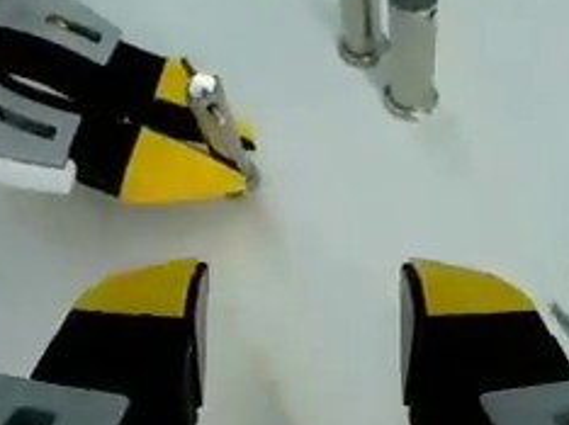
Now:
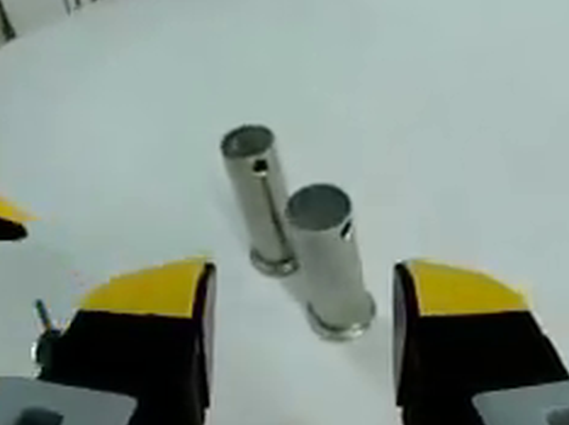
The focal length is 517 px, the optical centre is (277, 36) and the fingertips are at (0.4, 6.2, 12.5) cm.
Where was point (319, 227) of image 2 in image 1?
[413, 9]
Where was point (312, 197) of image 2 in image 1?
out of view
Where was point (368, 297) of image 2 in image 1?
[432, 91]
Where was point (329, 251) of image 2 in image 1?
[416, 32]
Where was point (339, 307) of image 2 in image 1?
[412, 91]
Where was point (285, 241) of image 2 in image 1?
[371, 37]
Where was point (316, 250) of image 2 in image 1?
[406, 30]
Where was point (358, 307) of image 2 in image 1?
[426, 94]
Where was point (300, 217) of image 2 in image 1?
[398, 1]
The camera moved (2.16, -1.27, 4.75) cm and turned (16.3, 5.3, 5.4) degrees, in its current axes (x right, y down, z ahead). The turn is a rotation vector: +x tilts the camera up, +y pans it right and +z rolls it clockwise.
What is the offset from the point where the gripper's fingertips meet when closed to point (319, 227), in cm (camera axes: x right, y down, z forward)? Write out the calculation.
In image 1: (413, 9)
Lens distortion: too large to triangulate
Depth by eye: about 13.6 cm
Right of the camera: about 1.2 cm
Down from the camera: about 5.3 cm
From the fingertips = (right, down, depth) - fingertips = (1.2, 5.3, 13.6) - (0.4, 6.2, 12.5) = (0.8, -0.9, 1.1) cm
Between the fingers? maybe
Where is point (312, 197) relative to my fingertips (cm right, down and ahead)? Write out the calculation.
In image 1: out of view, so can't triangulate
Depth by eye: about 14.5 cm
Right of the camera: about 1.0 cm
Down from the camera: about 4.7 cm
From the fingertips = (right, down, depth) - fingertips = (1.0, 4.7, 14.5) - (0.4, 6.2, 12.5) = (0.6, -1.5, 2.0) cm
Between the fingers? no
